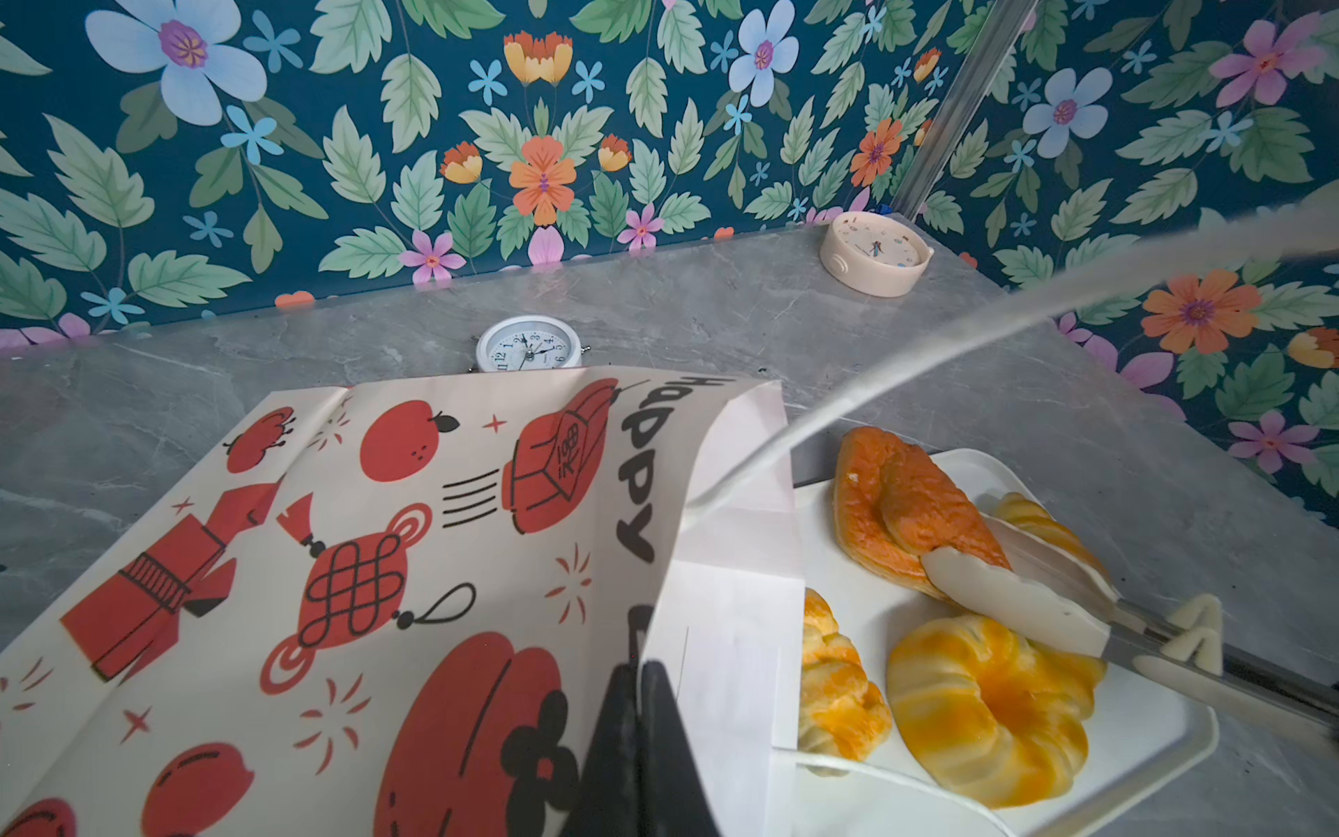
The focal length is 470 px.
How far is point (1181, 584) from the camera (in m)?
0.37
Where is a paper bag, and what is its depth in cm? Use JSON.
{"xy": [332, 652], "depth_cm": 13.6}
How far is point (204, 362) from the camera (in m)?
0.38
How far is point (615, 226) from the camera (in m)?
0.56
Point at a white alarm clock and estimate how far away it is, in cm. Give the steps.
Pixel: (532, 341)
Edge pixels: (477, 344), (579, 340)
Apparent span = √((579 − 477)² + (344 − 340)²) = 102 px
Physical span ≈ 7.9 cm
Distance from the camera = focal length × physical span ÷ apparent span = 470 × 7.9 ÷ 102 = 36.4 cm
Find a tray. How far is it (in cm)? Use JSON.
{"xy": [1151, 730], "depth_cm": 29.7}
